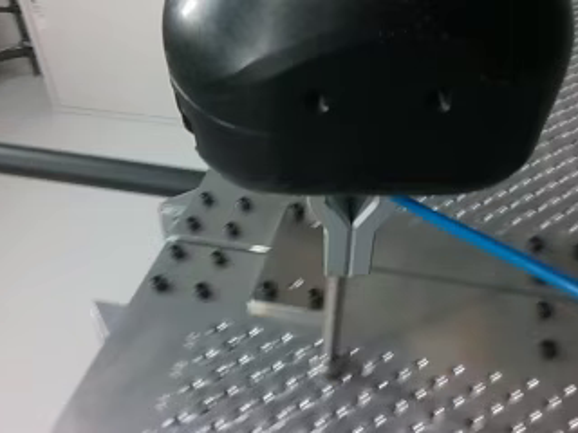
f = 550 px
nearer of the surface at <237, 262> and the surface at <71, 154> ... The surface at <237, 262>
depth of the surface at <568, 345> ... 319 mm
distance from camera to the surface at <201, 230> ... 402 mm
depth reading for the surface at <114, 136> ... 1790 mm
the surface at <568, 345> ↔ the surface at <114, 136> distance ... 1673 mm
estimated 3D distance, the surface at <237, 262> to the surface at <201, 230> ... 44 mm
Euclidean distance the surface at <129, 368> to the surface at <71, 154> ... 279 mm
